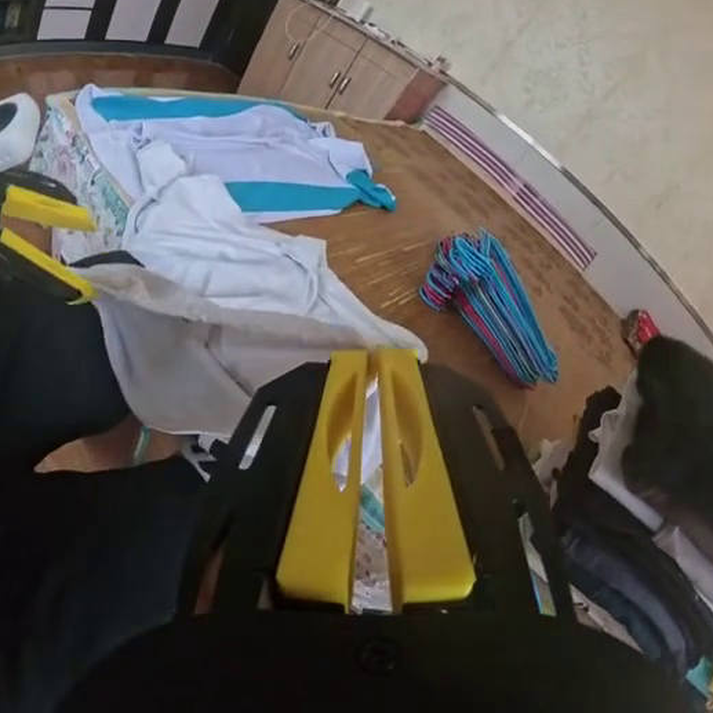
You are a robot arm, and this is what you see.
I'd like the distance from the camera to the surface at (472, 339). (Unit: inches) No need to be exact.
41
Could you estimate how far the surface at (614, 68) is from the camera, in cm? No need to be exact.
179
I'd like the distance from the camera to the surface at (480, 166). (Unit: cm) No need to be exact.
255
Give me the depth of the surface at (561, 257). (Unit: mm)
2434
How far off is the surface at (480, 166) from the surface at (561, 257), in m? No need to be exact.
0.89
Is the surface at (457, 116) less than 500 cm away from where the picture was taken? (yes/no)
Yes
